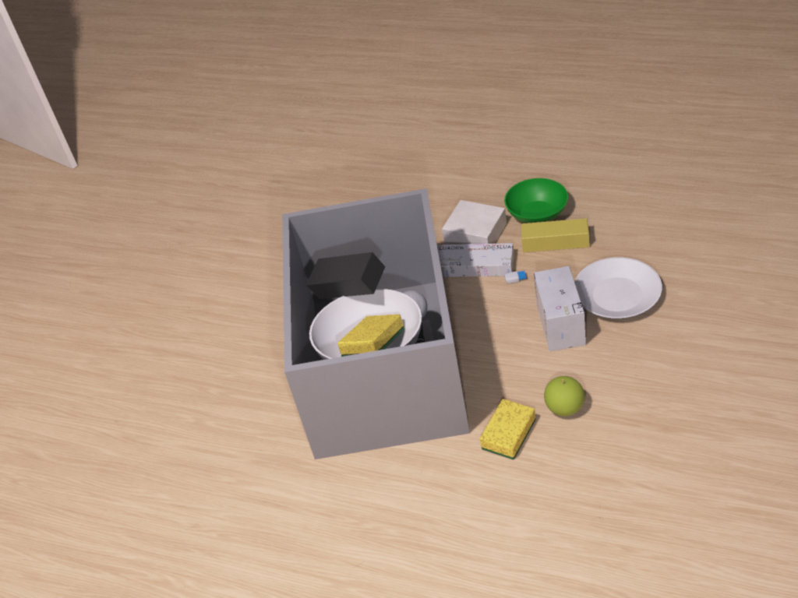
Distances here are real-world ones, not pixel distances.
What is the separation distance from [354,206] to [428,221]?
0.481 feet

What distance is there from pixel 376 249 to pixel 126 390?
524 mm

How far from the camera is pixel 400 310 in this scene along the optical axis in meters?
1.81

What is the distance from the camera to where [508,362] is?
6.107ft

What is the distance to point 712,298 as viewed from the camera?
189.3 cm

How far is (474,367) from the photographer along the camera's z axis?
1.87m

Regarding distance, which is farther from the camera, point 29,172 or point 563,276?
point 29,172

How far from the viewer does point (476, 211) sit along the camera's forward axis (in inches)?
82.63

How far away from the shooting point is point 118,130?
2.58 m

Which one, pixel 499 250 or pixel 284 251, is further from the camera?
pixel 499 250

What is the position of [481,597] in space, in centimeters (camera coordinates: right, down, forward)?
(12.0, 43.2, 154.9)

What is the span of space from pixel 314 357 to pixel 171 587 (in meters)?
0.47

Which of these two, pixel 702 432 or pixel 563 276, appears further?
pixel 563 276

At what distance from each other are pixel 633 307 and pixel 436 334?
1.162 feet

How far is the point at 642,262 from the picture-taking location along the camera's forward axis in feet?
6.41

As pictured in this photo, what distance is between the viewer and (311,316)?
1.96 meters

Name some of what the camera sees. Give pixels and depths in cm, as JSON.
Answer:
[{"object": "plug", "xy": [514, 276], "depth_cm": 199.1}, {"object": "box", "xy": [474, 224], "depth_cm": 207.2}]

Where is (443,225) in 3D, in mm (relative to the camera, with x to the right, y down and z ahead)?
(88, -147, 2147)
